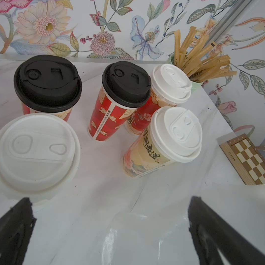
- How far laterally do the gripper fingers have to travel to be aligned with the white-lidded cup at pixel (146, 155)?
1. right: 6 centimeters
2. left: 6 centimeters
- 1
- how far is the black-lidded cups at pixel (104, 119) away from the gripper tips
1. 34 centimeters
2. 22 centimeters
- 2
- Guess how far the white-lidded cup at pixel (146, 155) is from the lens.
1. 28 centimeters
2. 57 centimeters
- 1
